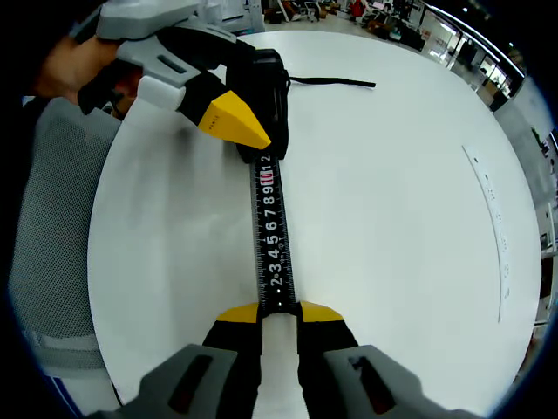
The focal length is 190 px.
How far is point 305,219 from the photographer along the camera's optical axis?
0.141m

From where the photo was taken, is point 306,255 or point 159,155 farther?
point 159,155

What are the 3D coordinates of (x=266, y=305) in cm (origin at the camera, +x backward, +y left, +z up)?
(-10.9, 0.8, -5.7)

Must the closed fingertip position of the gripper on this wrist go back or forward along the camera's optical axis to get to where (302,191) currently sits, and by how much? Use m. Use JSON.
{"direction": "forward", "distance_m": 0.022}

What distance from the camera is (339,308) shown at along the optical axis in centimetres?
11.8

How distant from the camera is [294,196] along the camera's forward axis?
147 mm

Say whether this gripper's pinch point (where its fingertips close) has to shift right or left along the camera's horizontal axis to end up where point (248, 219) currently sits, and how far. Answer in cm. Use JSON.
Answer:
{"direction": "left", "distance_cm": 2.9}

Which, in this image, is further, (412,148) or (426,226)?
(412,148)

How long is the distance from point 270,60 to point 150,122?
0.218 metres

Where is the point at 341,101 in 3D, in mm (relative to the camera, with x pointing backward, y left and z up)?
(-182, -75, 139)

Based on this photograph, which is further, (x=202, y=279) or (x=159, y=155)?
(x=159, y=155)

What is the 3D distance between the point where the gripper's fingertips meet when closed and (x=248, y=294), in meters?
0.027

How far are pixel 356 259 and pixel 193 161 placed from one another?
0.573 ft

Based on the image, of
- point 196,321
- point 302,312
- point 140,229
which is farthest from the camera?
point 140,229

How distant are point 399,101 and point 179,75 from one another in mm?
273

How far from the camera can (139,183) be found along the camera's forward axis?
0.540 ft

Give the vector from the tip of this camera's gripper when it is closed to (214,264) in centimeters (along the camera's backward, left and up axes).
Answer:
(-0.9, 5.5, 2.5)

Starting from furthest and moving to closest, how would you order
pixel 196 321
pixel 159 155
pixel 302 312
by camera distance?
pixel 159 155 → pixel 196 321 → pixel 302 312

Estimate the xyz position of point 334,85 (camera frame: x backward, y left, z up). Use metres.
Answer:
(-0.193, -0.074, 0.176)

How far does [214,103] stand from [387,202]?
152mm

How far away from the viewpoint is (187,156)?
16.8 centimetres

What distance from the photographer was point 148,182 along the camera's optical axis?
0.537 ft

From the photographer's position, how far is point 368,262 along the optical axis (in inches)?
5.01

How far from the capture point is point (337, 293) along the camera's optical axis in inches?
4.80

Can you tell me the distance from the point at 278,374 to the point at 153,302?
0.124 m

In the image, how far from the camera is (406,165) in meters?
0.151

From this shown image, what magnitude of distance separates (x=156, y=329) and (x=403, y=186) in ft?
0.876
